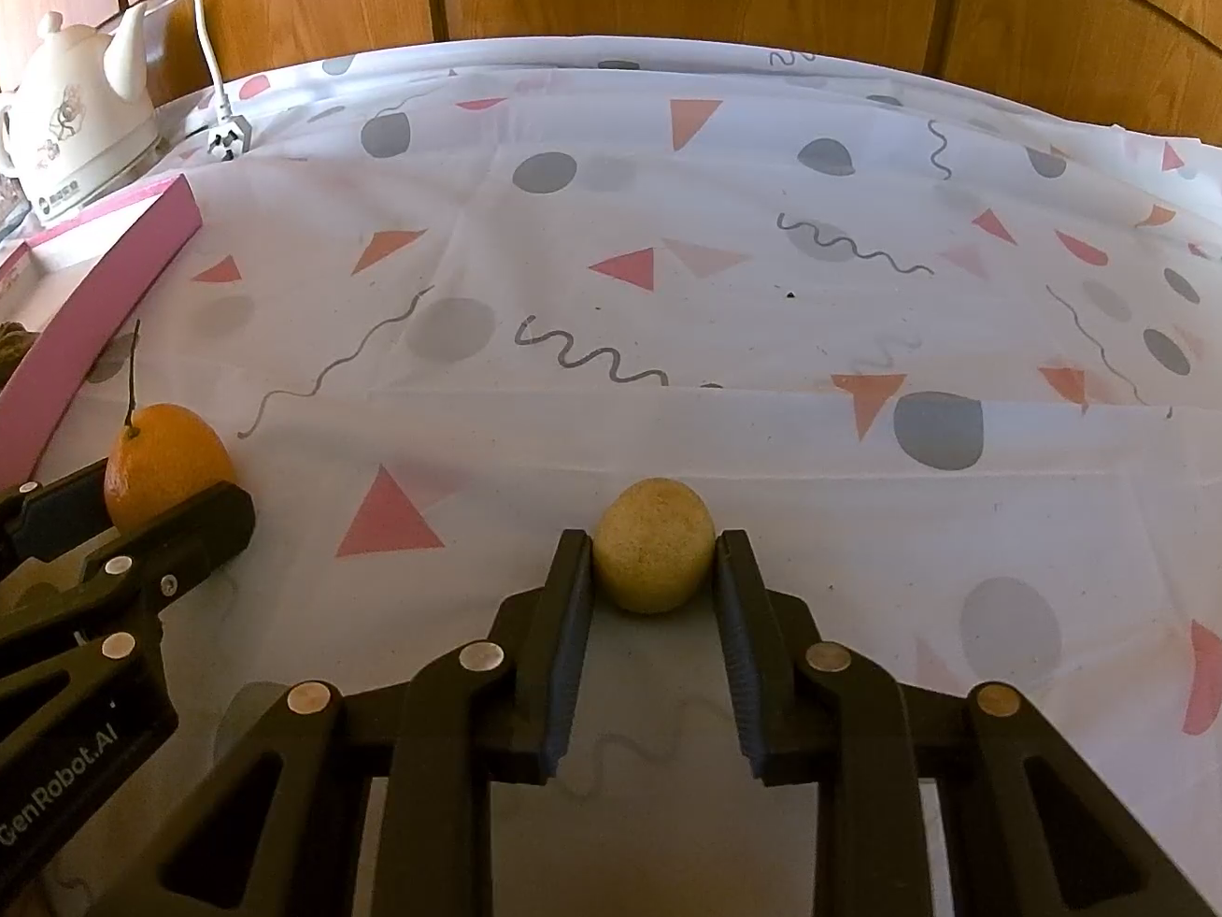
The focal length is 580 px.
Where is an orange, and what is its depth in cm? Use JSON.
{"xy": [168, 452], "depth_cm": 10.0}
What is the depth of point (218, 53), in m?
0.345
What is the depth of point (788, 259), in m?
0.208
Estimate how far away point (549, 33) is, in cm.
36.5
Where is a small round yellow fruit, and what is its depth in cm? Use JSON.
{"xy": [656, 537], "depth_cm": 11.0}
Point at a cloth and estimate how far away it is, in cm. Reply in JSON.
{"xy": [993, 389], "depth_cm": 16.4}
